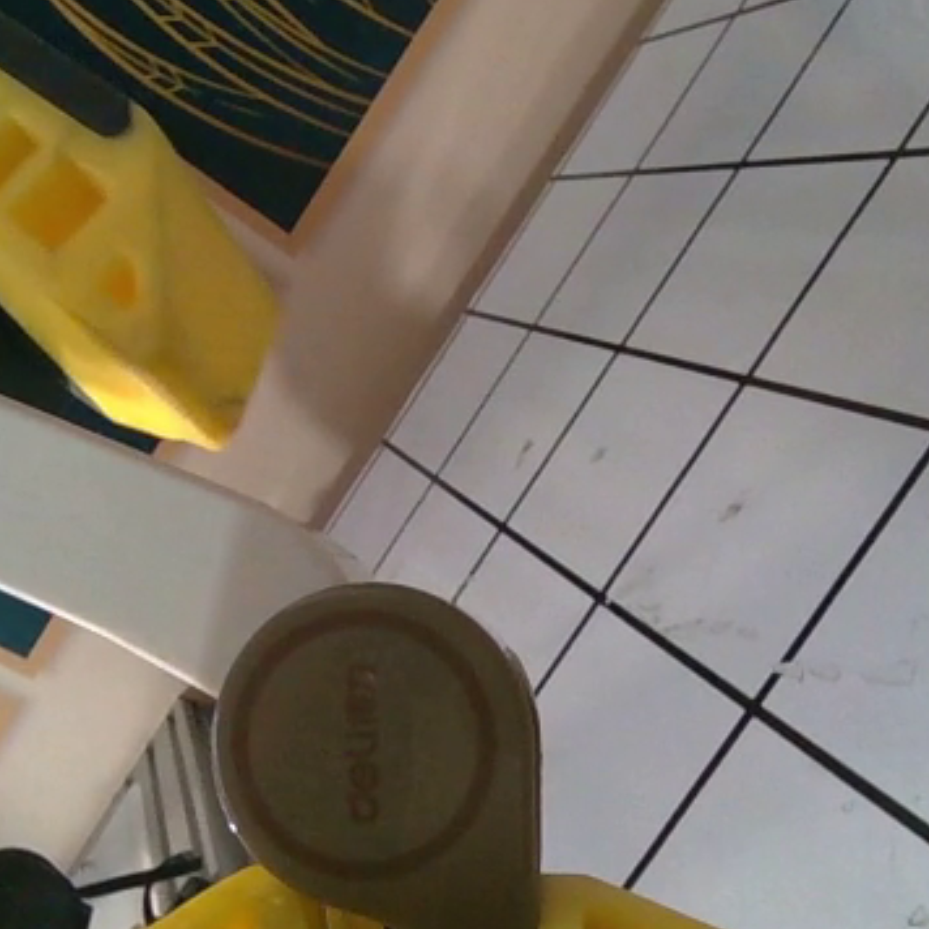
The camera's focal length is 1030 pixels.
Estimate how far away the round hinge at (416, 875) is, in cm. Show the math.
Real size ≈ 2.0 cm
Opposite edges: (275, 875), (541, 875)
Apparent size = 541 - 275 = 266 px
Depth = focal length · real size / apparent size = 1030 · 2.0 / 266 = 7.7 cm
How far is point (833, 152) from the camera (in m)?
0.419
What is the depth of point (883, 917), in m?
0.247
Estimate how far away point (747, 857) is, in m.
0.288
